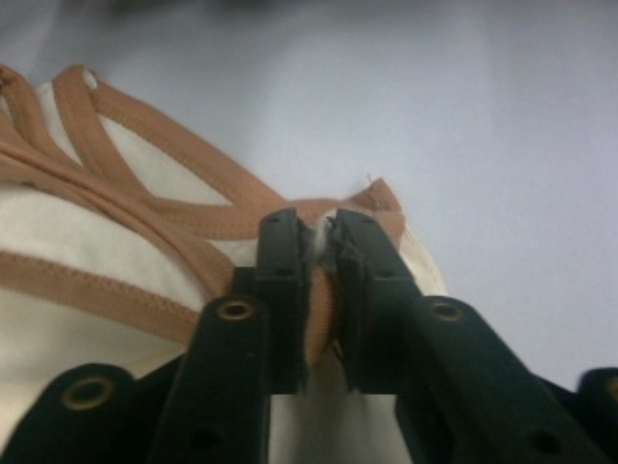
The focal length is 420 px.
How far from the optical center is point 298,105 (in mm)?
147

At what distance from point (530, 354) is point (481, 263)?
1.11 inches

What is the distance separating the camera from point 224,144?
0.14 m

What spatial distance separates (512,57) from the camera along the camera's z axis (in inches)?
6.24

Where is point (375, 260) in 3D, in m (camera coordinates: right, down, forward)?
(0.013, 0.006, 0.084)

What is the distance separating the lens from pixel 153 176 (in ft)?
0.42

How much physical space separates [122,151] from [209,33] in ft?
0.19

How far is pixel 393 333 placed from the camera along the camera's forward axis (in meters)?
0.08

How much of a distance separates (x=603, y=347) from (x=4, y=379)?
0.523ft

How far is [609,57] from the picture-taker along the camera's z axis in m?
0.16

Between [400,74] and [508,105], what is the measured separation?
39 millimetres

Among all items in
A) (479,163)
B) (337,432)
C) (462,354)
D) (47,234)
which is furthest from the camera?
(479,163)

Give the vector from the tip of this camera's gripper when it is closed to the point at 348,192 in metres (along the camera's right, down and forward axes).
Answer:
(0.012, -0.020, 0.023)

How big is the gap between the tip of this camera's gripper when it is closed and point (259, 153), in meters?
0.05

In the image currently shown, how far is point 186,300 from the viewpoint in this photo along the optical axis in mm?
106

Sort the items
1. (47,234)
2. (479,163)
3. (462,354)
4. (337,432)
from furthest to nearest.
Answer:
(479,163) > (47,234) > (337,432) > (462,354)

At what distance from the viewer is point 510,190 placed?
140 millimetres

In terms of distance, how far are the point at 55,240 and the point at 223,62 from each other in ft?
0.28

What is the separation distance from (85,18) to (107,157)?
0.07m

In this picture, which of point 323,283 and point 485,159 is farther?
point 485,159

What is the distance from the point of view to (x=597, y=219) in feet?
0.45

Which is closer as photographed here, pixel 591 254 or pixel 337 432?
pixel 337 432

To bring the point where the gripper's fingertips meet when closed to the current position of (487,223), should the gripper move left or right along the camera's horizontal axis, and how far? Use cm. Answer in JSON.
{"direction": "right", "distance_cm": 5.5}

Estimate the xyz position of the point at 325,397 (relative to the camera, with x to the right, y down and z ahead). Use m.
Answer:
(0.004, 0.037, 0.095)

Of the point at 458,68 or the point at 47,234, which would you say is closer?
the point at 47,234

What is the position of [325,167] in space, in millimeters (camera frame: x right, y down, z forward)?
(5, -21, 139)

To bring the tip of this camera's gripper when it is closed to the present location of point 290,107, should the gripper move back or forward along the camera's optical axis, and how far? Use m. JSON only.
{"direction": "forward", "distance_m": 0.033}
